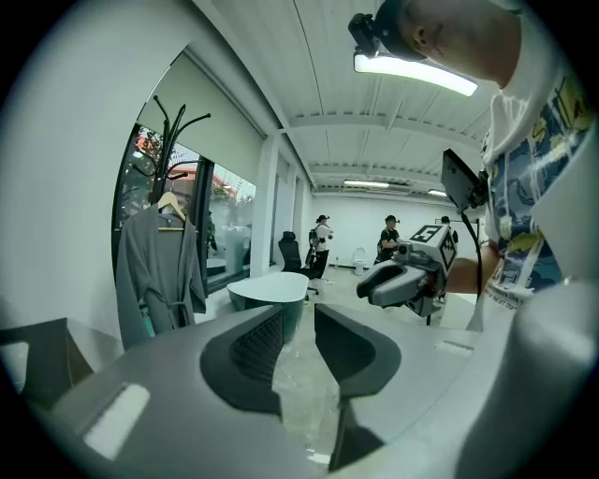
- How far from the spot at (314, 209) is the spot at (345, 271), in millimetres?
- Approximately 2220 mm
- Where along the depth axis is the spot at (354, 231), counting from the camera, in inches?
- Approximately 166.6 in
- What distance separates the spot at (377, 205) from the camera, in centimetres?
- Approximately 401.9 cm
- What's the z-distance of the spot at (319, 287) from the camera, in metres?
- Approximately 2.778 m
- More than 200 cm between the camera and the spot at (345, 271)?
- Yes
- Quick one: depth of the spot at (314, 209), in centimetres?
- Approximately 456.1 cm
